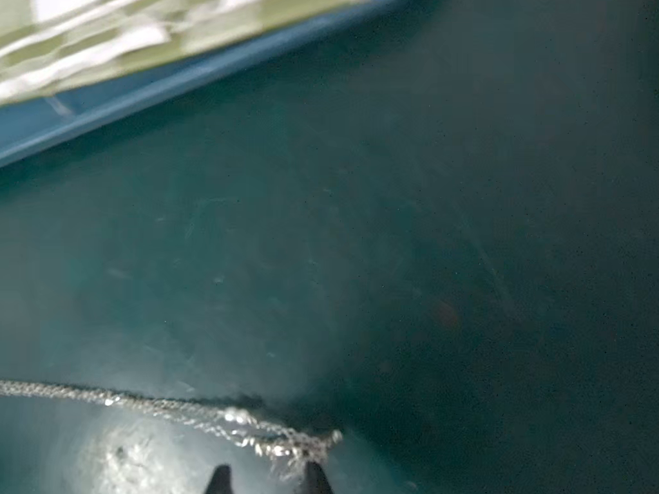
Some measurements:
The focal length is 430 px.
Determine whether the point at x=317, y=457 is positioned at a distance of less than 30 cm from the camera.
Yes
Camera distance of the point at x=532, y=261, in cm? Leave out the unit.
12.4
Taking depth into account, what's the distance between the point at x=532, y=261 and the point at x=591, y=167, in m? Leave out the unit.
0.027
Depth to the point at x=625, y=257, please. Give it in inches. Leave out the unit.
4.8
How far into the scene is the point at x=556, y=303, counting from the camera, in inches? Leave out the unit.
4.8
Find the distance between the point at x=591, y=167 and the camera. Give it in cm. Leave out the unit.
12.5
